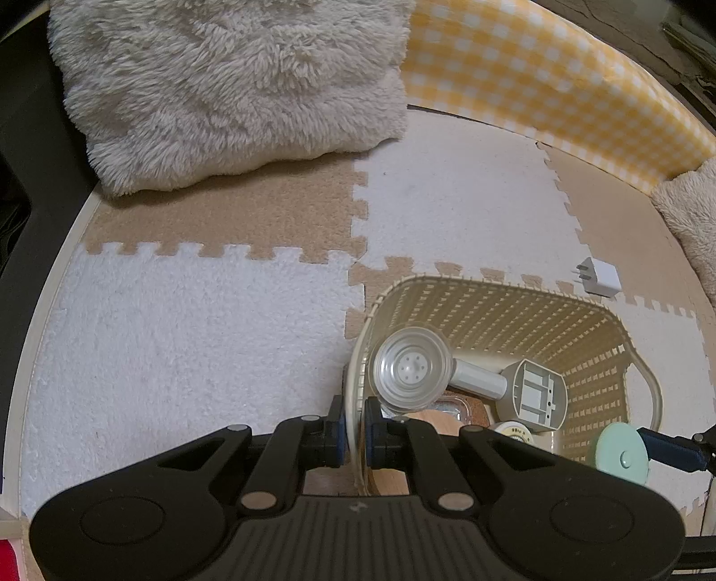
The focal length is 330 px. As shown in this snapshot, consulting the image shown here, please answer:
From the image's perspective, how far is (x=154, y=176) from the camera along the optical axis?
24.7cm

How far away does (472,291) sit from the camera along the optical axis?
17.9 centimetres

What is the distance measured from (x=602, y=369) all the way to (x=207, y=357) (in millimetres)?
298

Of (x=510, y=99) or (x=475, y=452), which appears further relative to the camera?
(x=510, y=99)

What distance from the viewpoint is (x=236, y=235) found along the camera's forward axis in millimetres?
281

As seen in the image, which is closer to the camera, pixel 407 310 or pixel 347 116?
pixel 407 310

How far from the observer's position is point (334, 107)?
259mm

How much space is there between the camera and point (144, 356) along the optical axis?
226 mm

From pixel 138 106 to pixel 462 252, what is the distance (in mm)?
327

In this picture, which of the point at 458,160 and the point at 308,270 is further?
the point at 458,160

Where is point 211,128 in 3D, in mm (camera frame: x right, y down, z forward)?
(-125, -171, 232)

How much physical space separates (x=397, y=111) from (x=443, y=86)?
0.421ft

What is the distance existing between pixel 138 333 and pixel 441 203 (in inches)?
12.43

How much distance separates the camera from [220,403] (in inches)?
8.75

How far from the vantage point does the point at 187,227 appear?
27.9 centimetres

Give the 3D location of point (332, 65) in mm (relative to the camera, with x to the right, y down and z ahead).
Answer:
(-20, -224, 223)

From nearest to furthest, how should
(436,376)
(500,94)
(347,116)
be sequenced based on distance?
(436,376)
(347,116)
(500,94)

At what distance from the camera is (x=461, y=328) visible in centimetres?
21.2

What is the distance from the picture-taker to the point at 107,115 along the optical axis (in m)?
0.187

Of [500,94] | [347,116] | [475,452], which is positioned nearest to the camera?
[475,452]

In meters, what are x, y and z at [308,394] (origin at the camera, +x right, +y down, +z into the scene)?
(-0.034, 0.049, 0.234)

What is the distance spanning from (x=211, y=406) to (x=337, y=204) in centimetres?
21.6

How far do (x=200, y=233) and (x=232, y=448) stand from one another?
25.7cm
